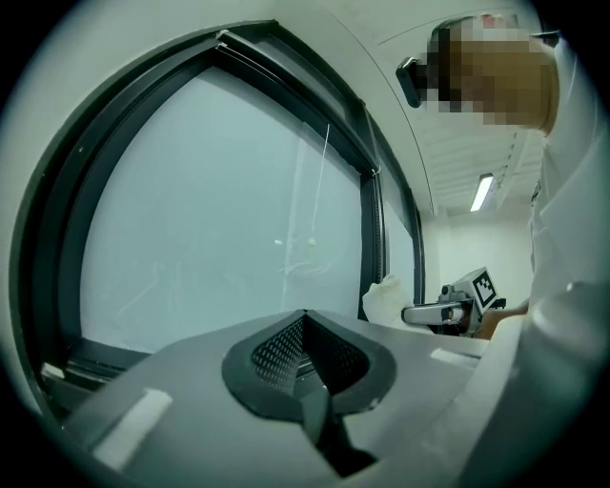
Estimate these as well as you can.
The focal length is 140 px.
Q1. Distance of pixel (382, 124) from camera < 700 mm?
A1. no

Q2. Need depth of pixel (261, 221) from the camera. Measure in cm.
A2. approximately 32.4 cm

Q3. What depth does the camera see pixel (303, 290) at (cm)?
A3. approximately 38.3 cm

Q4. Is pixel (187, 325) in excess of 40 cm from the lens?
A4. no

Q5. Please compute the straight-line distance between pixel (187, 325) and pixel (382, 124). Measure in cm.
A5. approximately 188.2 cm

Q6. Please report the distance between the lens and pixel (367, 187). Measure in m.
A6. approximately 0.682 m

